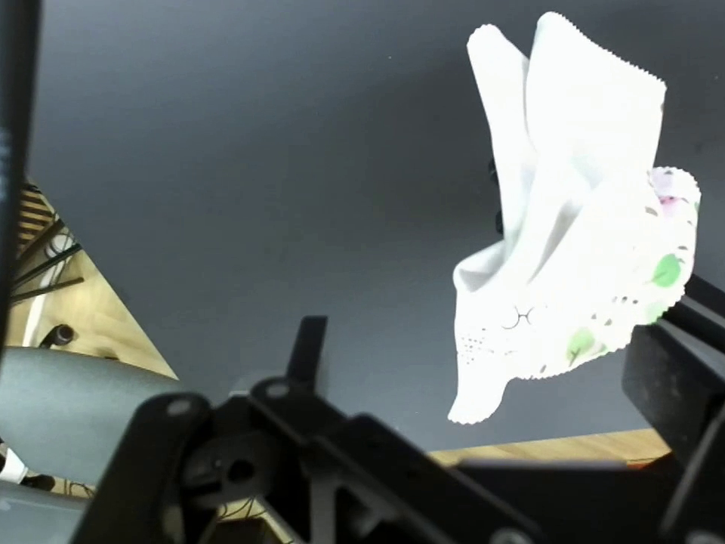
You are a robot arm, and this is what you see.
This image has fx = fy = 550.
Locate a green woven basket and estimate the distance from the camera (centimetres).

No green woven basket in view, so I can't say.

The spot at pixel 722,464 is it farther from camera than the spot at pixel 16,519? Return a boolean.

false

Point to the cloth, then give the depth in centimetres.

592,235, 20 cm

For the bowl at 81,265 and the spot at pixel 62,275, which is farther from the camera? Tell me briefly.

This image doesn't seem to have a bowl in it.

